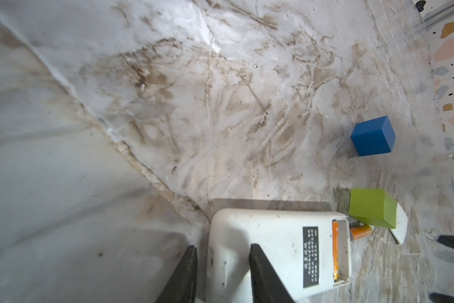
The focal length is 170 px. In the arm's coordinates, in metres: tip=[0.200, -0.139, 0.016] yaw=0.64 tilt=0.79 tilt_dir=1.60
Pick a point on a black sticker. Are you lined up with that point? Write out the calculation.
Black sticker: pixel (311, 230)
Going straight down, the gripper lands at: (221, 257)
Gap right in the picture ≈ 0.071 m
Gap up in the picture ≈ 0.007 m
Picture right, in the arm's axes = (cos(yaw), sin(yaw)) = (cos(0.64), sin(0.64)) = (0.802, 0.597)
Picture up, in the arm's axes = (-sin(yaw), cos(yaw)) = (-0.597, 0.802)
Move = gap right × picture right + gap up × picture up = 0.071 × (0.802, 0.597) + 0.007 × (-0.597, 0.802) = (0.053, 0.048) m
Target = tip + move = (0.200, -0.139) + (0.053, 0.048) = (0.253, -0.091) m
Distance to move = √(0.053² + 0.048²) = 0.072 m
Lined up (within 0.02 m)? 0.072 ≥ 0.02, so no
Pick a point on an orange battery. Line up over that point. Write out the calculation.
Orange battery: pixel (334, 222)
Going straight down, the gripper lands at: (221, 257)
Gap right in the picture ≈ 0.105 m
Gap up in the picture ≈ 0.008 m
Picture right, in the arm's axes = (cos(yaw), sin(yaw)) = (cos(0.64), sin(0.64)) = (0.802, 0.597)
Picture up, in the arm's axes = (-sin(yaw), cos(yaw)) = (-0.597, 0.802)
Move = gap right × picture right + gap up × picture up = 0.105 × (0.802, 0.597) + 0.008 × (-0.597, 0.802) = (0.079, 0.069) m
Target = tip + move = (0.200, -0.139) + (0.079, 0.069) = (0.279, -0.070) m
Distance to move = √(0.079² + 0.069²) = 0.105 m
Lined up before moving (within 0.02 m)? 0.105 ≥ 0.02, so no
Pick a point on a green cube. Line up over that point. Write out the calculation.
Green cube: pixel (373, 205)
Going straight down, the gripper lands at: (221, 257)
Gap right in the picture ≈ 0.170 m
Gap up in the picture ≈ 0.018 m
Picture right, in the arm's axes = (cos(yaw), sin(yaw)) = (cos(0.64), sin(0.64)) = (0.802, 0.597)
Picture up, in the arm's axes = (-sin(yaw), cos(yaw)) = (-0.597, 0.802)
Move = gap right × picture right + gap up × picture up = 0.170 × (0.802, 0.597) + 0.018 × (-0.597, 0.802) = (0.126, 0.116) m
Target = tip + move = (0.200, -0.139) + (0.126, 0.116) = (0.326, -0.023) m
Distance to move = √(0.126² + 0.116²) = 0.171 m
Lined up before moving (within 0.02 m)? 0.171 ≥ 0.02, so no
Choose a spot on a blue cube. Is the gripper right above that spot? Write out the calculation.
Blue cube: pixel (373, 136)
Going straight down, the gripper lands at: (221, 257)
Gap right in the picture ≈ 0.191 m
Gap up in the picture ≈ 0.089 m
Picture right, in the arm's axes = (cos(yaw), sin(yaw)) = (cos(0.64), sin(0.64)) = (0.802, 0.597)
Picture up, in the arm's axes = (-sin(yaw), cos(yaw)) = (-0.597, 0.802)
Move = gap right × picture right + gap up × picture up = 0.191 × (0.802, 0.597) + 0.089 × (-0.597, 0.802) = (0.100, 0.185) m
Target = tip + move = (0.200, -0.139) + (0.100, 0.185) = (0.300, 0.046) m
Distance to move = √(0.100² + 0.185²) = 0.210 m
Lined up (within 0.02 m)? 0.210 ≥ 0.02, so no
